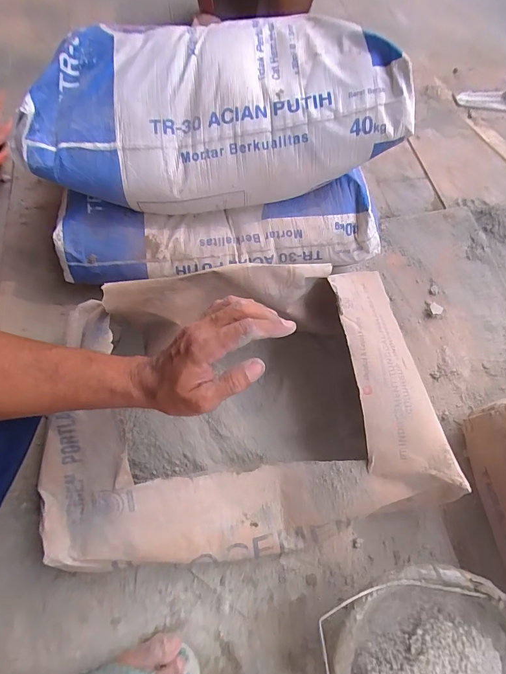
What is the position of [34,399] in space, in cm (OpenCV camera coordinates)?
(-20.5, 5.8, 35.6)

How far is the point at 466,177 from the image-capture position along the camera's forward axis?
2.935 ft

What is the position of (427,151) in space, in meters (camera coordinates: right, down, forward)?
(0.472, -0.502, 1.023)

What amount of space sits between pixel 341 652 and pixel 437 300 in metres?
0.64

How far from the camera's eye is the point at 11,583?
1.750ft

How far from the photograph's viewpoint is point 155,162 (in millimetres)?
566

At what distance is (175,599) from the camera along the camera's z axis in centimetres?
53.2

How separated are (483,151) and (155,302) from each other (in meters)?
0.94

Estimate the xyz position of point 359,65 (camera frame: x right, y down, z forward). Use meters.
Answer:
(0.157, -0.399, 0.553)

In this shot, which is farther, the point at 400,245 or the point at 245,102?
the point at 400,245

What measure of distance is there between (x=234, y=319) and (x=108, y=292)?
22.1 cm

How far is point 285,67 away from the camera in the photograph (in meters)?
0.57

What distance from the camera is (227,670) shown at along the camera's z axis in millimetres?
501

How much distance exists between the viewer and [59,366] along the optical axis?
36.7 cm

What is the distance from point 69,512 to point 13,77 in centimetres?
115.5

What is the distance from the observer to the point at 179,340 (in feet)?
1.21

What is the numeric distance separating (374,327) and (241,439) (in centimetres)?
26.2

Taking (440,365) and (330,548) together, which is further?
(440,365)

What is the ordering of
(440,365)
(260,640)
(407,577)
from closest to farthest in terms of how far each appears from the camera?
(407,577), (260,640), (440,365)

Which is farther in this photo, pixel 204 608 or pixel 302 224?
pixel 302 224

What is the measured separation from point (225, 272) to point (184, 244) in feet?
0.67

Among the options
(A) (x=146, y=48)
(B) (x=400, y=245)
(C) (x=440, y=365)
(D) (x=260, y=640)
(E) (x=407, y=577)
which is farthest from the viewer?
(B) (x=400, y=245)

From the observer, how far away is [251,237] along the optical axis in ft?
2.18
